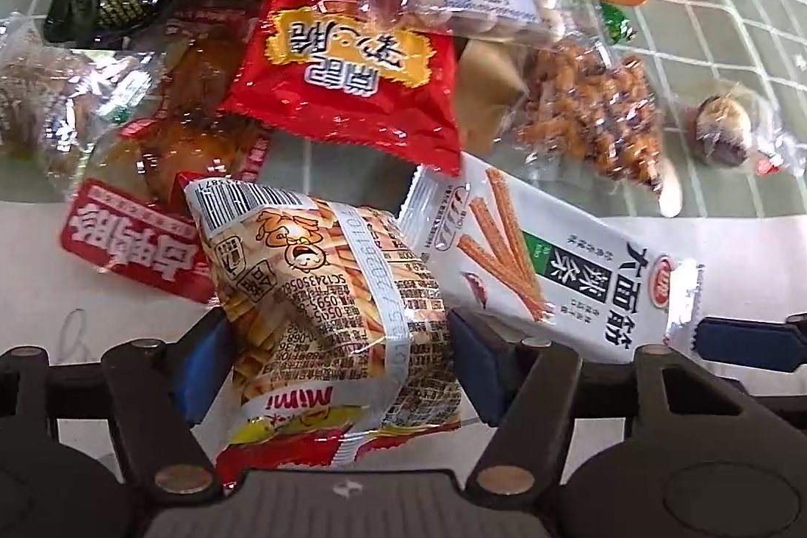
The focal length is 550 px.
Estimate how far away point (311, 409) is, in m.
0.11
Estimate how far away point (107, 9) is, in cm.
20.3
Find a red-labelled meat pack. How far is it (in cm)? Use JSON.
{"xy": [139, 248], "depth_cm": 18.2}
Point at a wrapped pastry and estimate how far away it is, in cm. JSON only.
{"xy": [725, 127], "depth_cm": 21.9}
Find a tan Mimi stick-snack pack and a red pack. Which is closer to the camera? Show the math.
Tan Mimi stick-snack pack: pixel (328, 286), depth ≈ 12.3 cm
Red pack: pixel (350, 65), depth ≈ 20.4 cm
Comparison: 12.3 < 20.4
Closer: tan Mimi stick-snack pack
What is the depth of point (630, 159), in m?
0.21
